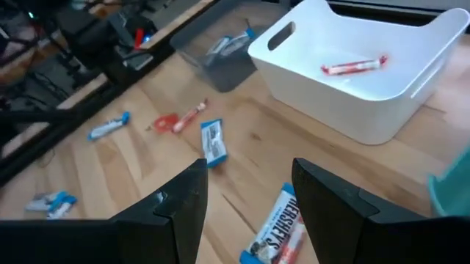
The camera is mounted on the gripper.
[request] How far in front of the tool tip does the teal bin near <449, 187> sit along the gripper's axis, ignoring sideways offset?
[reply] Approximately 2.3 inches.
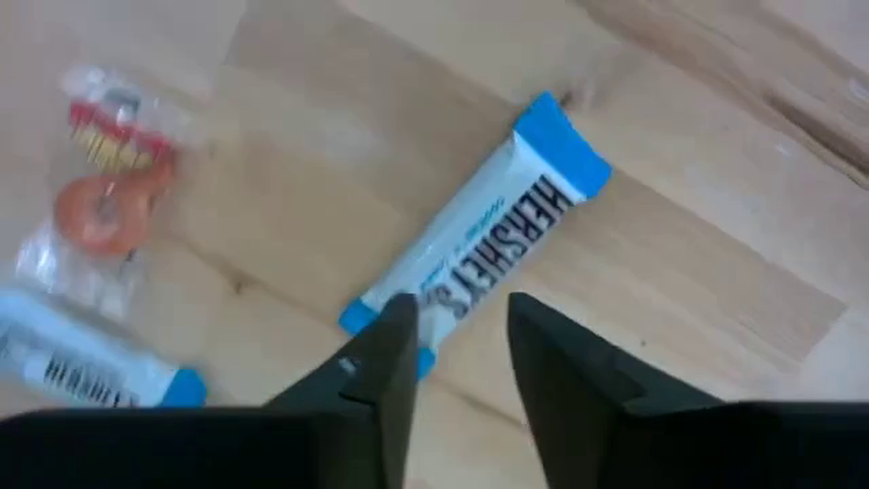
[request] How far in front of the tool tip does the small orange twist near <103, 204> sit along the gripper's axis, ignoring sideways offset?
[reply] Approximately 1.5 inches.
